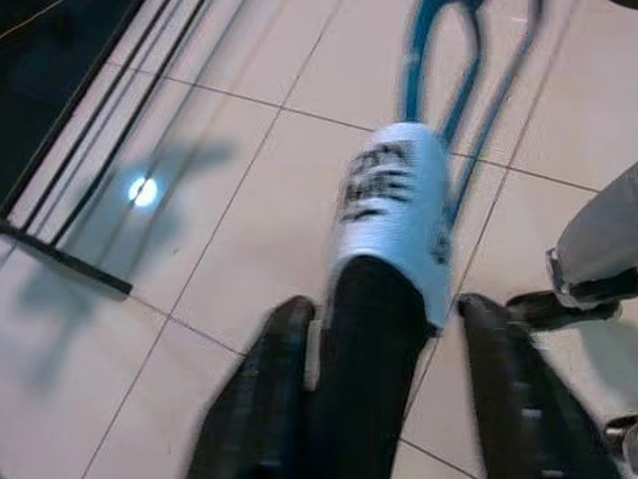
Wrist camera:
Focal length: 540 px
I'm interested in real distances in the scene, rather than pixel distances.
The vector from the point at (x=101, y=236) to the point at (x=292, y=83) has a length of 1.9 feet.
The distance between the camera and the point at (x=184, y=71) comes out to 4.4 feet.
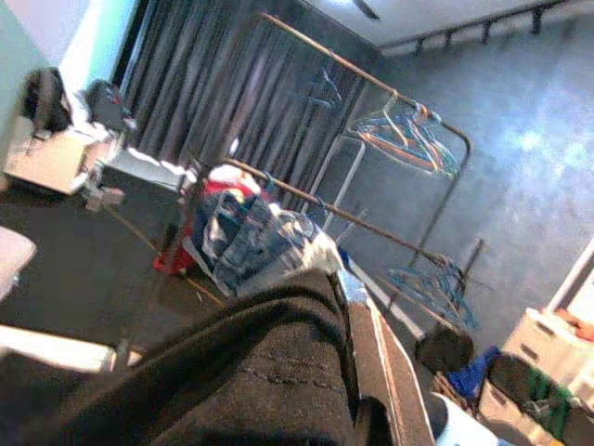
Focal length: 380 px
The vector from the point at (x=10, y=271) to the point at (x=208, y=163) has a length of 2.2 feet.
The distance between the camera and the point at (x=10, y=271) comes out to 3.4 feet.
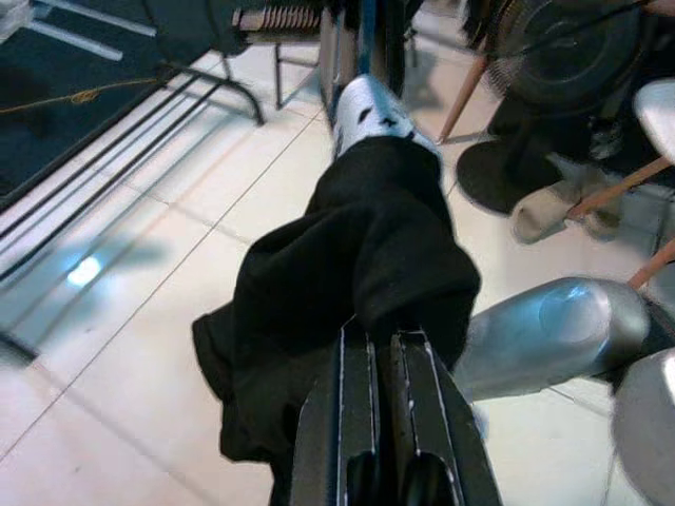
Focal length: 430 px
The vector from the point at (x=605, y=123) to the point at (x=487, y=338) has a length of 3.5 feet.
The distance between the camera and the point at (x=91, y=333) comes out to 3.3 feet.
